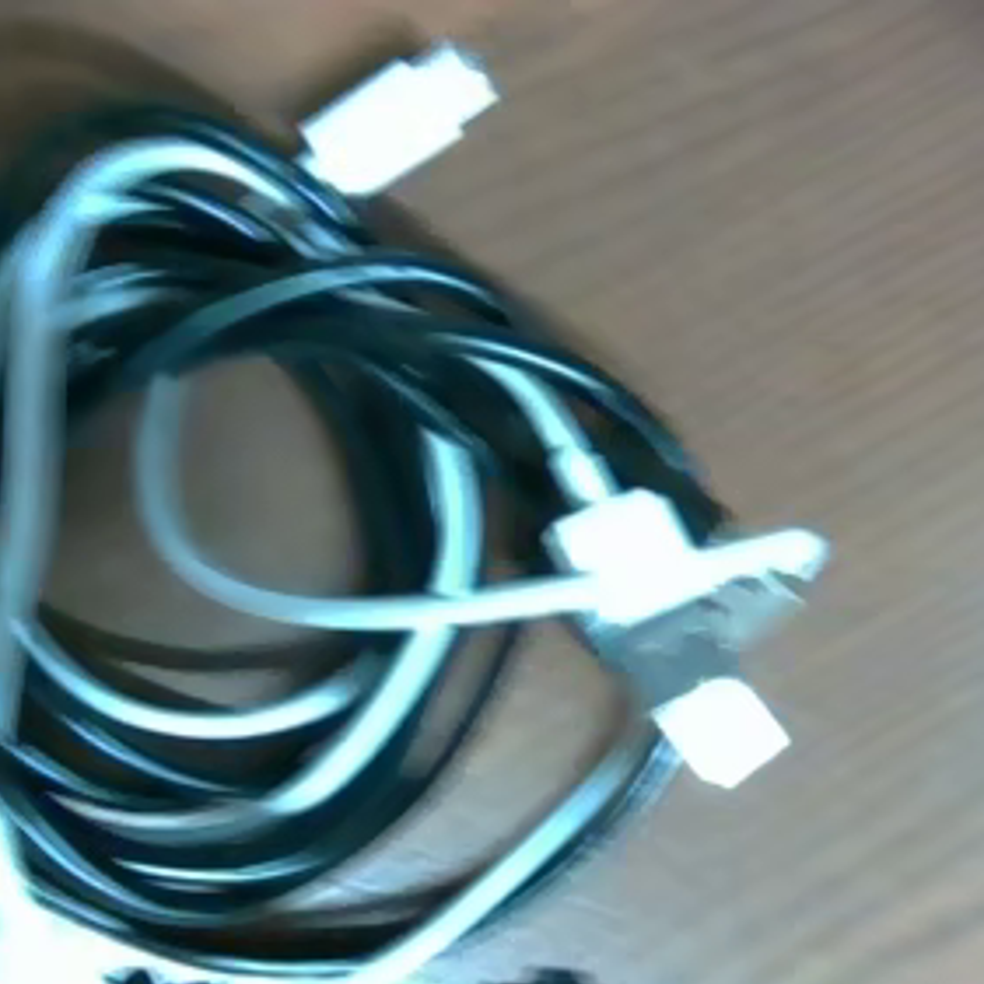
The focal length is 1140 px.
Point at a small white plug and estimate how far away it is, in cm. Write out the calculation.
Pixel: (390, 124)
Opposite edges: (369, 81), (422, 160)
Apparent span = sqrt((422 - 369)**2 + (160 - 81)**2) = 95 px
Physical span ~ 1.2 cm
Depth = focal length * physical span / apparent span = 1140 * 1.2 / 95 = 14.4 cm
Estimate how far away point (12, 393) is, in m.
0.127
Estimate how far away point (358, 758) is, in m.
0.158
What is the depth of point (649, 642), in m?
0.158
